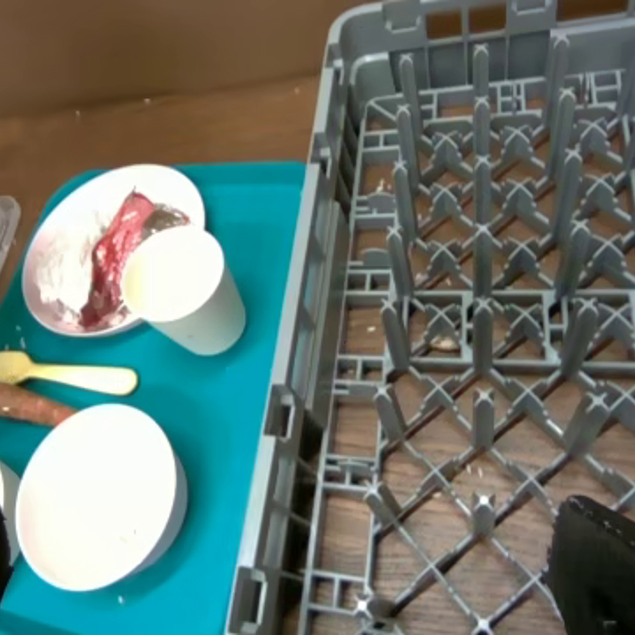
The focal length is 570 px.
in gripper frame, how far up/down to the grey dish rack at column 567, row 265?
5.4 cm down
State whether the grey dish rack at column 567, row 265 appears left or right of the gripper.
right
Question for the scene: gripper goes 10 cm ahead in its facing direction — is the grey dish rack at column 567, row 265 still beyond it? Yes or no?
Yes
